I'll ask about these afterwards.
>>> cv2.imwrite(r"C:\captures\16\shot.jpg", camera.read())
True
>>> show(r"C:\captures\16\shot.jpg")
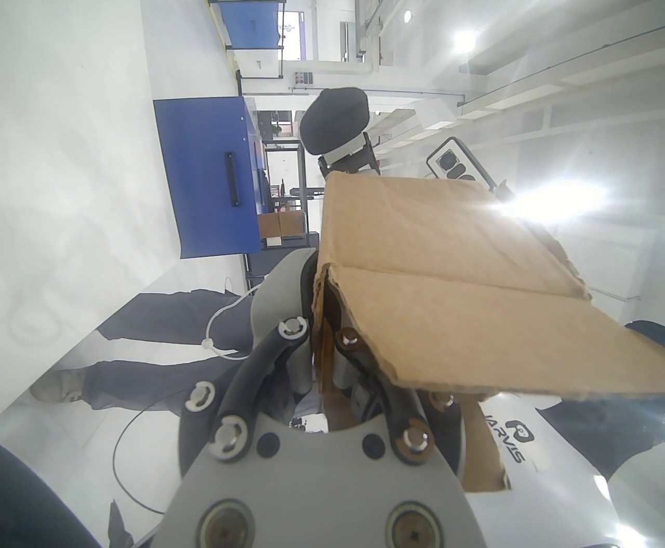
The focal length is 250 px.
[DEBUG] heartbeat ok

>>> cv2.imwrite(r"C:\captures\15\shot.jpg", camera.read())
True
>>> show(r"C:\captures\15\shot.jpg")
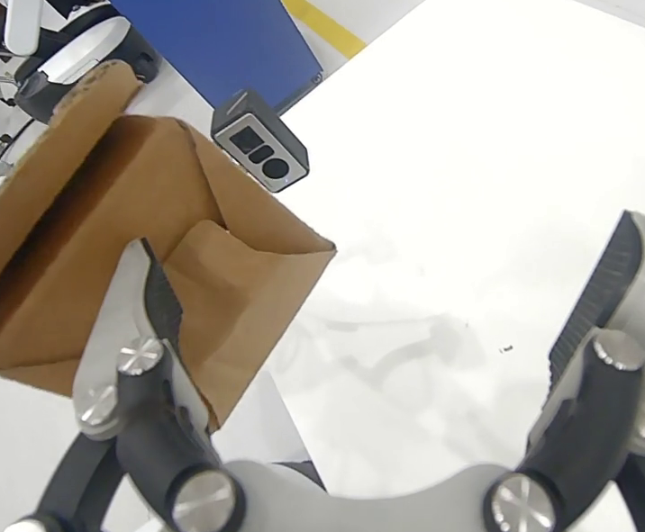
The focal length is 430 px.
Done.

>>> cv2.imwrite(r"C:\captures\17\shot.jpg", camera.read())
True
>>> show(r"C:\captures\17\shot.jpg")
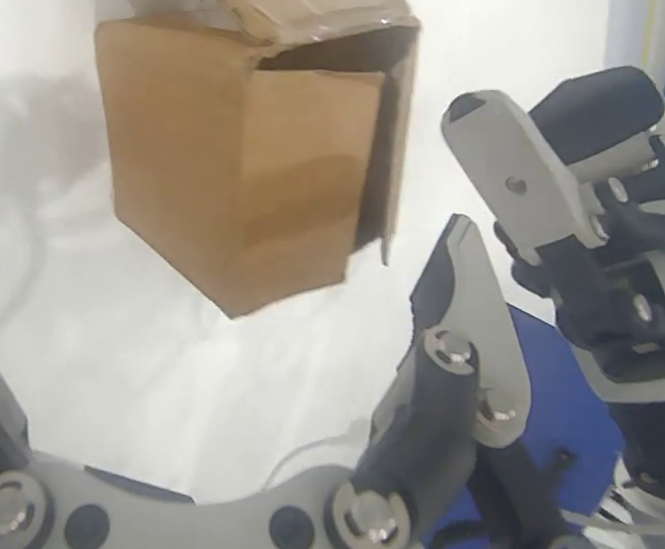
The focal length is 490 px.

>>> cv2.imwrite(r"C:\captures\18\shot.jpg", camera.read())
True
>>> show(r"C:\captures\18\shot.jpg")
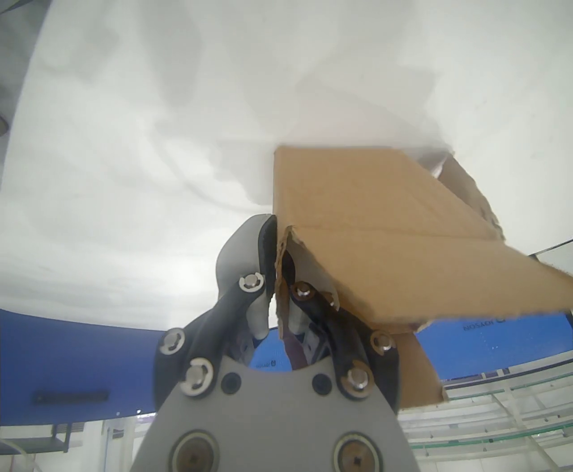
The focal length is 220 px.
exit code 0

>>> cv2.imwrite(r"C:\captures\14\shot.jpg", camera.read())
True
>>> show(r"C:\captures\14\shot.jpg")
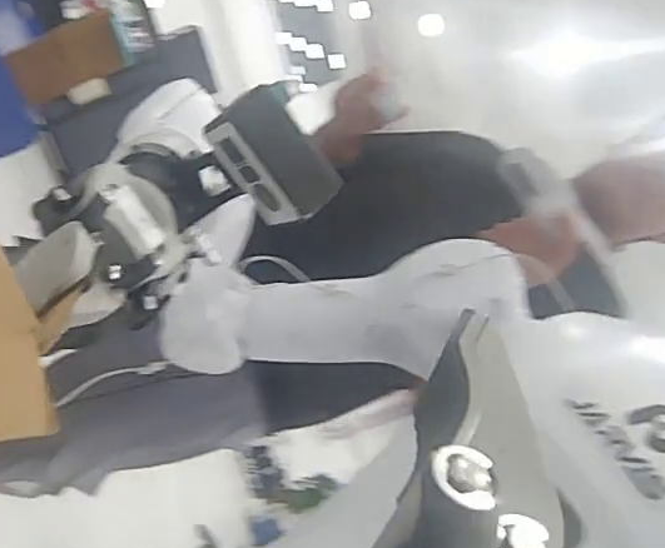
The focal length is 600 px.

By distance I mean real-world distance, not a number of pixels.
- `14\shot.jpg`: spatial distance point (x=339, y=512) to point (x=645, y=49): 513 centimeters
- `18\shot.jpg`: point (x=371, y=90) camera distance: 10 centimeters
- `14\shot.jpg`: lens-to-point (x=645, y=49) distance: 484 centimeters
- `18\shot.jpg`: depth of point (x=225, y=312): 8 centimeters
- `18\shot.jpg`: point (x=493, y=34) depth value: 8 centimeters
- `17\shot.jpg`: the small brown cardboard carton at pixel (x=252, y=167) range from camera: 13 centimeters
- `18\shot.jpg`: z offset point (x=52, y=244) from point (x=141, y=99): 9 centimeters
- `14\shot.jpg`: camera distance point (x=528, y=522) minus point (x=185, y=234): -28 centimeters
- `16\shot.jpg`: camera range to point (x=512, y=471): 28 centimeters
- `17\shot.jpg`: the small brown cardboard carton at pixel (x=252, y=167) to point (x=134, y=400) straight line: 18 centimeters
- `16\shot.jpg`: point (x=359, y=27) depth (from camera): 559 centimeters
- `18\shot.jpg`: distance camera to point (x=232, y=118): 11 centimeters
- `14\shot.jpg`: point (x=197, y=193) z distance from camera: 37 centimeters
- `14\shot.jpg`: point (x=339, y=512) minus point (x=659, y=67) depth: -429 centimeters
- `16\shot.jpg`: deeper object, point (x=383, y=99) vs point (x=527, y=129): point (x=383, y=99)
